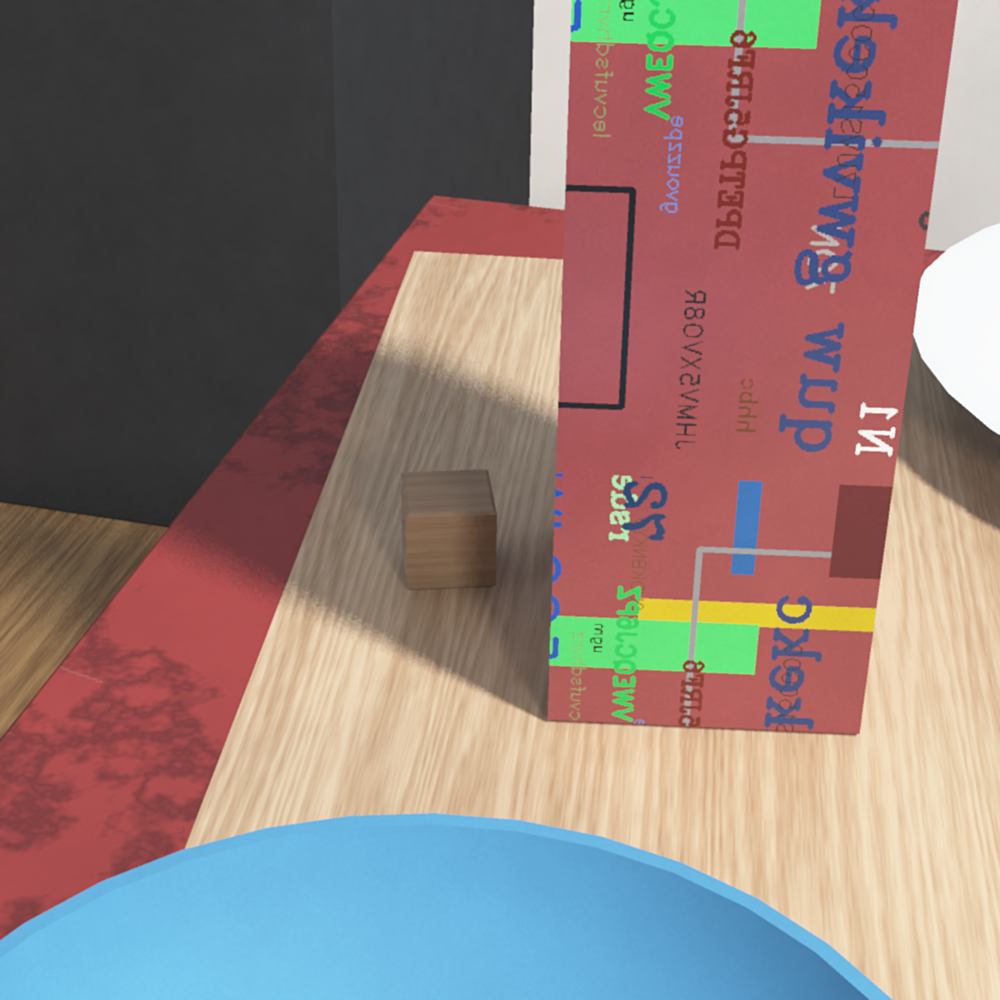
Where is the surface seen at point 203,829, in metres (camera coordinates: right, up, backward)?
(-0.059, -0.065, -0.381)

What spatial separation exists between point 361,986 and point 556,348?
284mm

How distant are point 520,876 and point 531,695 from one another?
9.9 cm

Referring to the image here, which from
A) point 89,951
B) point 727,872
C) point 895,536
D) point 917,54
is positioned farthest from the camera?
point 895,536

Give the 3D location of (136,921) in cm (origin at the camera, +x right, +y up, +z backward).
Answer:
(-5.9, -6.8, -31.2)

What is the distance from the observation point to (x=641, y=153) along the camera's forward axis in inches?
13.70

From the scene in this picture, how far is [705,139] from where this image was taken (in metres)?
0.346

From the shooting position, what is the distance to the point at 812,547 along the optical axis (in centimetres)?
38.7

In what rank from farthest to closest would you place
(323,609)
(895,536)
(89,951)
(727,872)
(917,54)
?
(895,536), (323,609), (727,872), (917,54), (89,951)

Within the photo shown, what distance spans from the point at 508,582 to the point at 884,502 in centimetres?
11.1

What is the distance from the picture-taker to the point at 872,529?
38.4 cm

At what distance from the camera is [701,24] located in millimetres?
336

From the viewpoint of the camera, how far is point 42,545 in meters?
1.727

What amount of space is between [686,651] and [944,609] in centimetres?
8.4

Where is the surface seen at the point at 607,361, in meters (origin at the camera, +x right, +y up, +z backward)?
(0.021, 0.027, -0.369)

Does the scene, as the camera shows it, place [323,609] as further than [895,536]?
No

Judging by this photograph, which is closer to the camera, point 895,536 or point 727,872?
point 727,872

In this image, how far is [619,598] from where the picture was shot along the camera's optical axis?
1.299 ft

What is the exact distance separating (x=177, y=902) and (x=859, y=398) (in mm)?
159

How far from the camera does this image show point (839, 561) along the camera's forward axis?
389 mm

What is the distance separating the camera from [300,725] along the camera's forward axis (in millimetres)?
411

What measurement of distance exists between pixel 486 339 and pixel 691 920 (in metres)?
0.291

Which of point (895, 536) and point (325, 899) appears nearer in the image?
point (325, 899)
